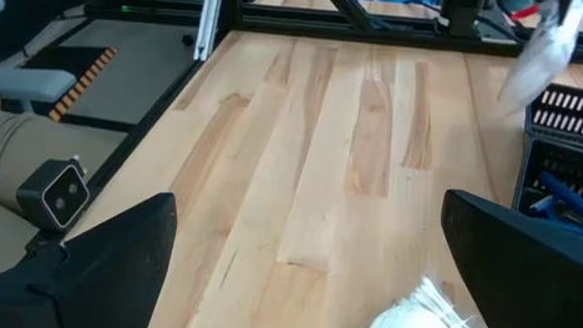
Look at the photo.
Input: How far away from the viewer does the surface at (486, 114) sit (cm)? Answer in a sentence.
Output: Measured from the camera, the surface at (486, 114) is 49.9cm away.
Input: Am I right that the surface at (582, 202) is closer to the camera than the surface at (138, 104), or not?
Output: Yes.
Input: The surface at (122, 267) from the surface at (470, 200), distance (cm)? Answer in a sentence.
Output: The Euclidean distance from the surface at (122, 267) to the surface at (470, 200) measures 7.8cm.
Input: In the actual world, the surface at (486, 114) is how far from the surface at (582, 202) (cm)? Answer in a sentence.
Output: Between the surface at (486, 114) and the surface at (582, 202), the distance is 18.0cm.
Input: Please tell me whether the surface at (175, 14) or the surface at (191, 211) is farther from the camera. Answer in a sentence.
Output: As for the surface at (175, 14) and the surface at (191, 211), the farther away is the surface at (175, 14).
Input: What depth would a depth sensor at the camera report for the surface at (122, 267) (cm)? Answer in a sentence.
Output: The camera's distance to the surface at (122, 267) comes out to 7.7cm.
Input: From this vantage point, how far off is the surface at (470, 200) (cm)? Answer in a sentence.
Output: The camera's distance to the surface at (470, 200) comes out to 9.8cm.
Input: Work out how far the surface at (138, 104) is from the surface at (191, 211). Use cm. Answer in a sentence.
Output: A straight line from the surface at (138, 104) to the surface at (191, 211) would be 182.3cm long.
